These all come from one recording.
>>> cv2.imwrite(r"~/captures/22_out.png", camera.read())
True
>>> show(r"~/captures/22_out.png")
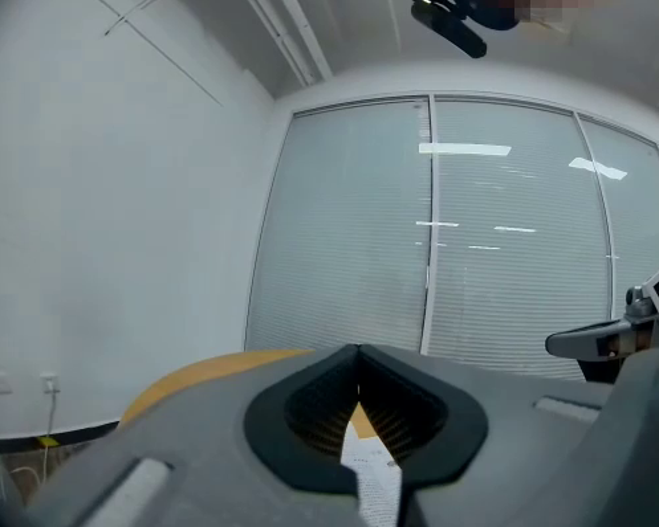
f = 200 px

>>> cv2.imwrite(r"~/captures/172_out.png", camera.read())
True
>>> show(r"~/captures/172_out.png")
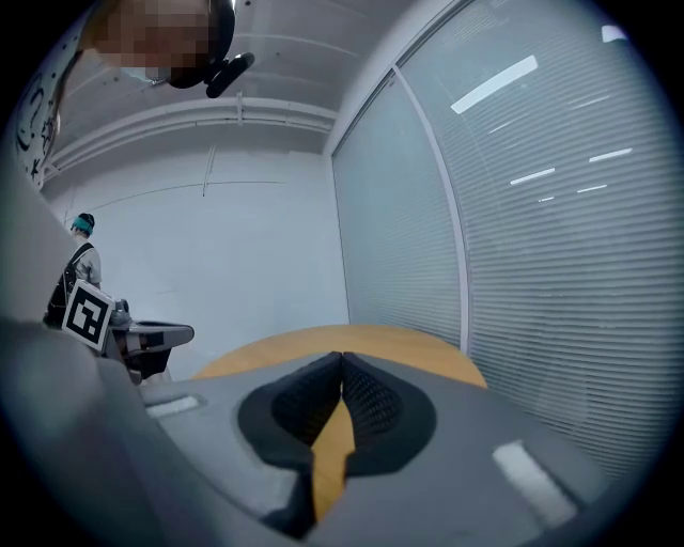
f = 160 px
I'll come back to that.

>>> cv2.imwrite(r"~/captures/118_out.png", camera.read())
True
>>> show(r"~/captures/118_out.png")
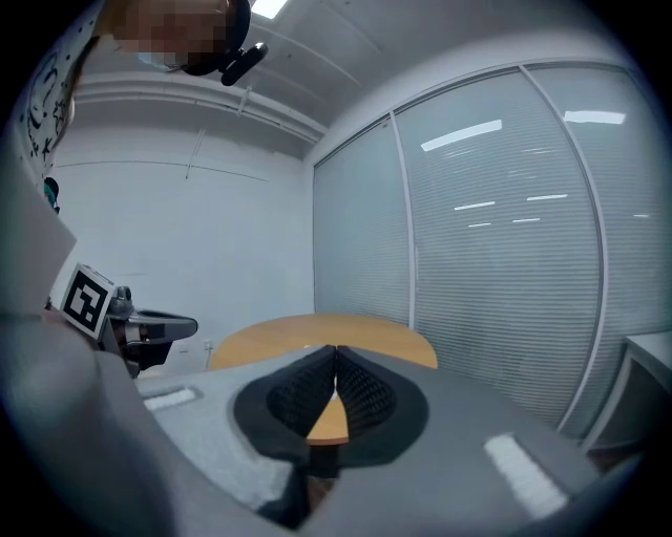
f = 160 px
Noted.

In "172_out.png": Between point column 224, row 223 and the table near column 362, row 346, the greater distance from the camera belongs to point column 224, row 223.
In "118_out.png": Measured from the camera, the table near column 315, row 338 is 739 millimetres away.
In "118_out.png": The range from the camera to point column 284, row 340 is 709 millimetres.
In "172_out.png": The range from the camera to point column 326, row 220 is 1791 millimetres.
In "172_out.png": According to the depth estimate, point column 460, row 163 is 513 millimetres from the camera.
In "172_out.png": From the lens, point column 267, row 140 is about 1621 millimetres away.
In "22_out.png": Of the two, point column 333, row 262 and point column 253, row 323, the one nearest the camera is point column 333, row 262.
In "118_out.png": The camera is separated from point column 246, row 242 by 1531 millimetres.
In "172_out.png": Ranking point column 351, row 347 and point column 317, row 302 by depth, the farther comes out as point column 317, row 302.
